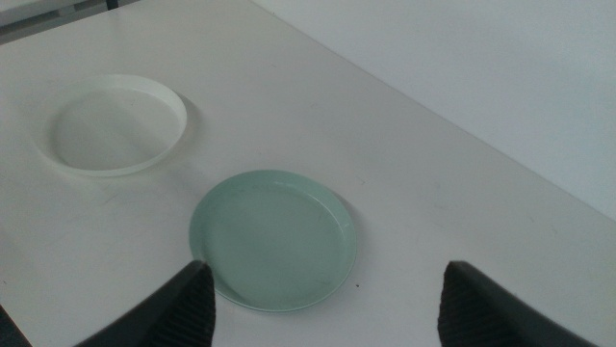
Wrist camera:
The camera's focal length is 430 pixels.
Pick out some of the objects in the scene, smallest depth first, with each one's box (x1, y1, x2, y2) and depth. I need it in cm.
green plate: [190, 171, 356, 311]; 49.9 cm
white plate: [38, 75, 187, 176]; 59.1 cm

